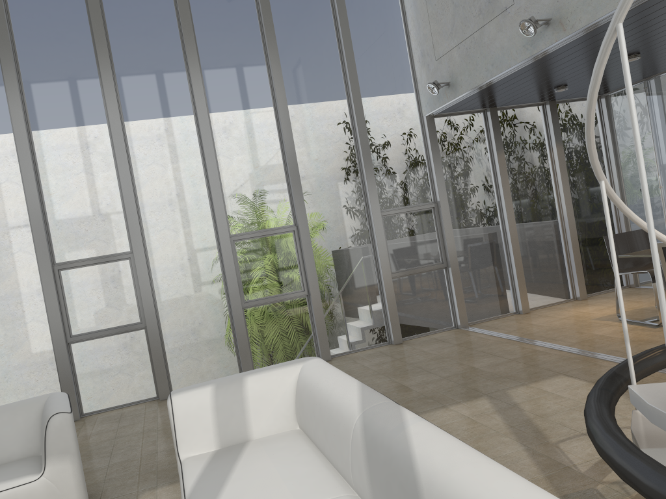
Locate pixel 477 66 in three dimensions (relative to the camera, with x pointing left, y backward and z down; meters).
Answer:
(-1.48, -5.91, -1.88)

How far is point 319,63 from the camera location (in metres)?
6.87

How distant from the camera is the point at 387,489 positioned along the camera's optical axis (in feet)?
6.52

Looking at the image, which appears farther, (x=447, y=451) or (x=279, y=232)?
(x=279, y=232)

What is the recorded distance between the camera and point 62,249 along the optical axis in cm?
601

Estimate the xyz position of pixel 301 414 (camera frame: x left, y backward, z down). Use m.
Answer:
(0.17, -3.18, 0.91)

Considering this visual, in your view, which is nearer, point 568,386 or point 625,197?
point 568,386

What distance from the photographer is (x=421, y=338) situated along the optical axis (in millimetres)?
7025

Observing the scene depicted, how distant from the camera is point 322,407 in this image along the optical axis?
111 inches

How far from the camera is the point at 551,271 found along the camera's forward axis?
774cm

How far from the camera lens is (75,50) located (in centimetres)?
609

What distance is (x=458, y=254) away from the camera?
7345 mm

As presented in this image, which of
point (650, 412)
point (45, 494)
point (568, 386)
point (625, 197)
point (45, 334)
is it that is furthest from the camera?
point (625, 197)

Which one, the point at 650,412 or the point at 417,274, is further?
the point at 417,274

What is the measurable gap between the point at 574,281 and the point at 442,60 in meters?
3.51

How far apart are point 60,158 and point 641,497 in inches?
229

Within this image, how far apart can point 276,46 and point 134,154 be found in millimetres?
2018

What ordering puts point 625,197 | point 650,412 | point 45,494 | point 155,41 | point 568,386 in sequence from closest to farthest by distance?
1. point 650,412
2. point 45,494
3. point 568,386
4. point 155,41
5. point 625,197

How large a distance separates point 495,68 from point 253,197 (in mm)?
2923

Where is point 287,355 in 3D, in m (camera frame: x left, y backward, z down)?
(0.53, -6.68, 1.22)

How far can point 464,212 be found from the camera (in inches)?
291

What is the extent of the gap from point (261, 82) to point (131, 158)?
1705mm

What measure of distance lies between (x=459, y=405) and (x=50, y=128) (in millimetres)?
4887
